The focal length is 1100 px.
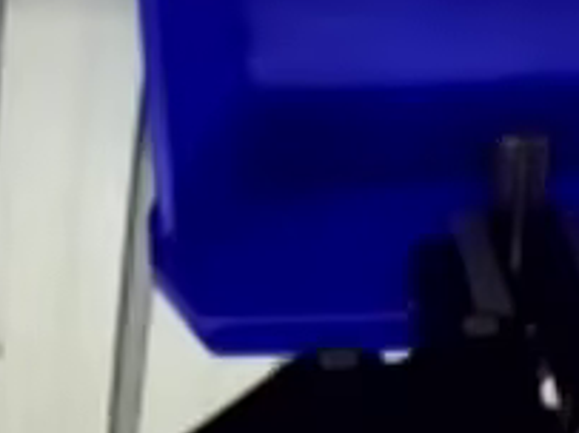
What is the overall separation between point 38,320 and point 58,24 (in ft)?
0.312

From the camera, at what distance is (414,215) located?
0.284 meters

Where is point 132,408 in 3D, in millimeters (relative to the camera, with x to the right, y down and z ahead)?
(-51, 63, 350)

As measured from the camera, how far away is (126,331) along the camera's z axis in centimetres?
33.7

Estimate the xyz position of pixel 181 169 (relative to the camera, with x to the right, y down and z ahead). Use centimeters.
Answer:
(-2.7, -1.2, 27.1)

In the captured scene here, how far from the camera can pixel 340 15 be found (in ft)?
0.935

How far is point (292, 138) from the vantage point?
0.971ft

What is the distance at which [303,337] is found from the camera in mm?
252

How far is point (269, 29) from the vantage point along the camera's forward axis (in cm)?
28.7

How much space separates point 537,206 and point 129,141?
15.2 cm

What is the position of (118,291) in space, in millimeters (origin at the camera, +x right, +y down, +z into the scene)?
(-51, 23, 326)

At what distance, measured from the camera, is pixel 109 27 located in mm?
290

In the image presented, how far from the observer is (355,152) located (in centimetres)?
29.7

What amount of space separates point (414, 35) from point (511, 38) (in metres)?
0.026

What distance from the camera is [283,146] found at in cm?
29.6

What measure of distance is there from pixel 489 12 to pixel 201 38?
7.7 cm
